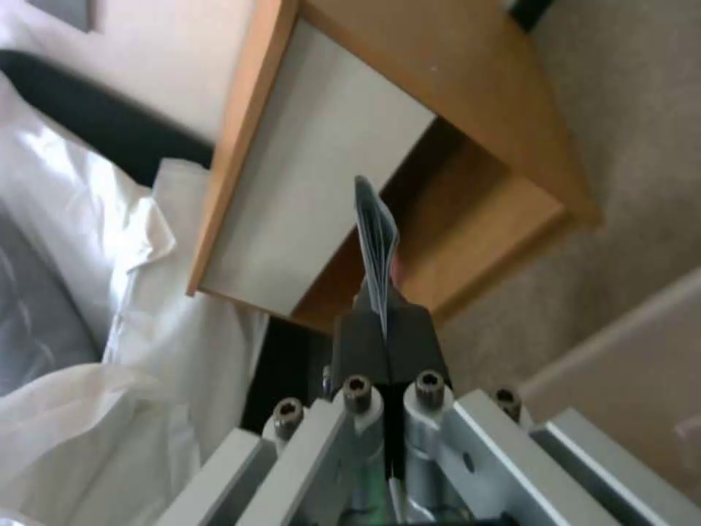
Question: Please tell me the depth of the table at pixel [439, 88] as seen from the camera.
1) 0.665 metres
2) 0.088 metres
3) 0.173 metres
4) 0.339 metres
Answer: 4

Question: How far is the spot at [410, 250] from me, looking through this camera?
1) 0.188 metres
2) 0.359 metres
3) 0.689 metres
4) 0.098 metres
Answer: 3

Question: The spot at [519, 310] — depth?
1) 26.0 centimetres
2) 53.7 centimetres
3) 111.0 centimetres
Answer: 2

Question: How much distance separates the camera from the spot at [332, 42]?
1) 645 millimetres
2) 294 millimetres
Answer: 2

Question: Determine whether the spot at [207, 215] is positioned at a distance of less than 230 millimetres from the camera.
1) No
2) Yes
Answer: 1

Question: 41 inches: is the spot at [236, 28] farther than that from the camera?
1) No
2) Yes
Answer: 1

